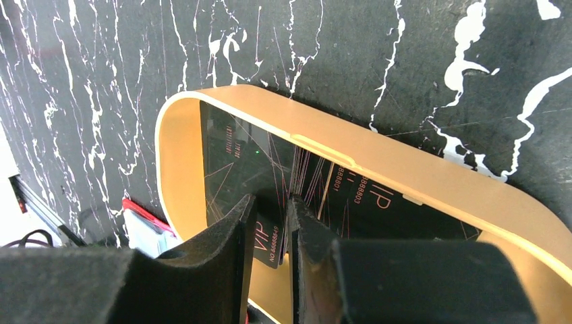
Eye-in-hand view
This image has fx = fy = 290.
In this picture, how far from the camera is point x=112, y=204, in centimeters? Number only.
34.5
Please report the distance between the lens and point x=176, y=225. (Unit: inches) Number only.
7.1
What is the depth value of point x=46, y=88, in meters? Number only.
0.344
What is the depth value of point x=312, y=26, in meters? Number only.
0.131
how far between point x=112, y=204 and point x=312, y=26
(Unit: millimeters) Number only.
324
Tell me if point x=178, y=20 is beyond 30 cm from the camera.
no
